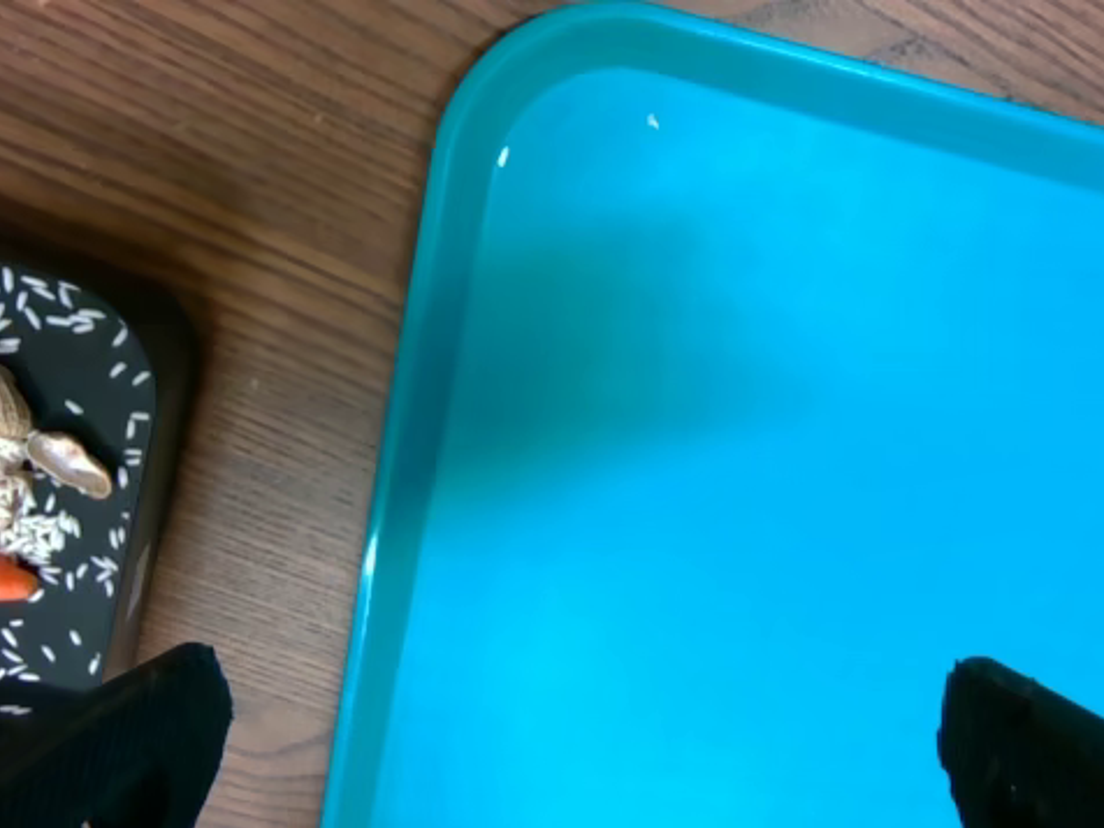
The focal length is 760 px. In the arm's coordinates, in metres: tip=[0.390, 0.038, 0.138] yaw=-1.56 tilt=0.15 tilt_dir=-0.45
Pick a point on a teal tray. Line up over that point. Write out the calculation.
Teal tray: at (859, 407)
Where the gripper would land: (553, 382)
Error right in the image ≈ 0.097 m
Error up in the image ≈ -0.008 m
Image right, in the arm's axes = (cos(yaw), sin(yaw)) = (cos(-1.56), sin(-1.56)) = (0.011, -1.000)
Image up, in the arm's axes = (-sin(yaw), cos(yaw)) = (1.000, 0.011)
Move = error right × image right + error up × image up = 0.097 × (0.011, -1.000) + (-0.008) × (1.000, 0.011) = (-0.007, -0.097) m
Target = tip + move = (0.390, 0.038) + (-0.007, -0.097) = (0.383, -0.059) m
Length of the move = √((-0.007)² + (-0.097)²) = 0.097 m
Lined up before moving (within 0.02 m)? 0.097 ≥ 0.02, so no
